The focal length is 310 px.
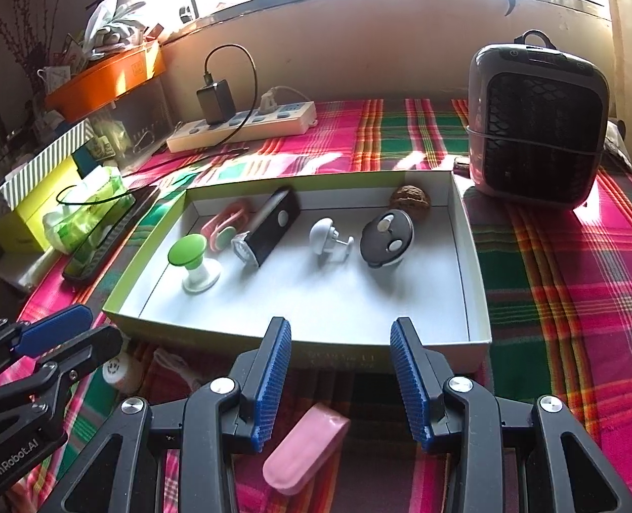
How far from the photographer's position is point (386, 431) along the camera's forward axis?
136 mm

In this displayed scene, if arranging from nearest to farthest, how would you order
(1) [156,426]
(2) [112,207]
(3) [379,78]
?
(1) [156,426] → (2) [112,207] → (3) [379,78]

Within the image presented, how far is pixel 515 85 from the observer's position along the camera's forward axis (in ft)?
0.528

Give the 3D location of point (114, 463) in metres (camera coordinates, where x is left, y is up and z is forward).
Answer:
(0.051, -0.051, 0.052)

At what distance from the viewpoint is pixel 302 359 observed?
0.158 metres

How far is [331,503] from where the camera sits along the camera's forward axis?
11.5 cm

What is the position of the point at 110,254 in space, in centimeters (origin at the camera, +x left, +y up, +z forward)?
(23.1, 0.0, 29.5)

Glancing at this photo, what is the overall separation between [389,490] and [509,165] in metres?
0.234

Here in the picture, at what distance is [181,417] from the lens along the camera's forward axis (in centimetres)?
7.2

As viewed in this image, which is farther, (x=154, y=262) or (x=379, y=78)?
(x=379, y=78)

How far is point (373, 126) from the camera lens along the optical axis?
39.1 cm

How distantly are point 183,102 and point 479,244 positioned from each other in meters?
0.661

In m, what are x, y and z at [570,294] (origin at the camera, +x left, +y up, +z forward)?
(-0.171, -0.027, 0.158)

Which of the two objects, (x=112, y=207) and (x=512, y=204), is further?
(x=112, y=207)

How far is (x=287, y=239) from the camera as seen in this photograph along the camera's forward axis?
251mm

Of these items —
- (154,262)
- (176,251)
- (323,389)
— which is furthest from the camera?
(154,262)

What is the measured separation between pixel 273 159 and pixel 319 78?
10.14 inches

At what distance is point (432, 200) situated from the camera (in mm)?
239

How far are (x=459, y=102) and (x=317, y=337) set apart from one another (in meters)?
0.439

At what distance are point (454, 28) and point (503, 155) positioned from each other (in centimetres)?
35.4

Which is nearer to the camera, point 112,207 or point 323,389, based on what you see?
point 323,389

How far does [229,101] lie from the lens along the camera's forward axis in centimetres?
45.1

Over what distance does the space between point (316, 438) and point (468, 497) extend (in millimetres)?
93
